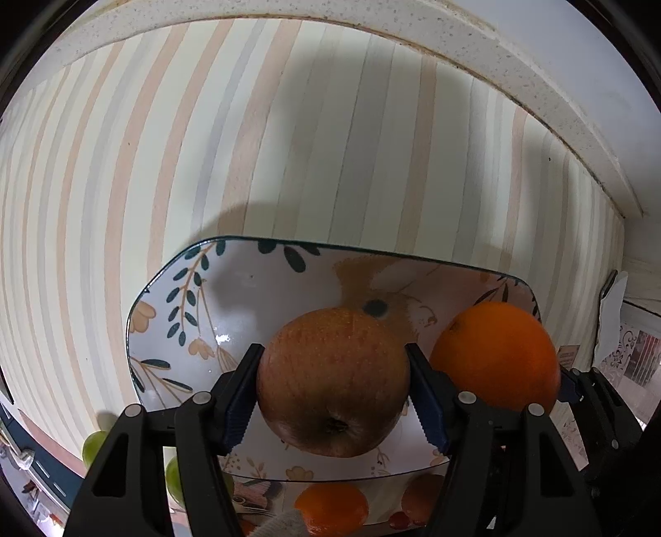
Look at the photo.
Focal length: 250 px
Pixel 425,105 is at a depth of 12.2cm.
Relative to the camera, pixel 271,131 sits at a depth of 11.6cm.
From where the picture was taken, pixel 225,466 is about 12.6cm away.
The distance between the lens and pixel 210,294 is 11.7cm.
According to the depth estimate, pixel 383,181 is 13.0cm from the camera.
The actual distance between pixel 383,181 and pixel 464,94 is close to 9.8cm.
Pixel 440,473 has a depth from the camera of 20.0cm.
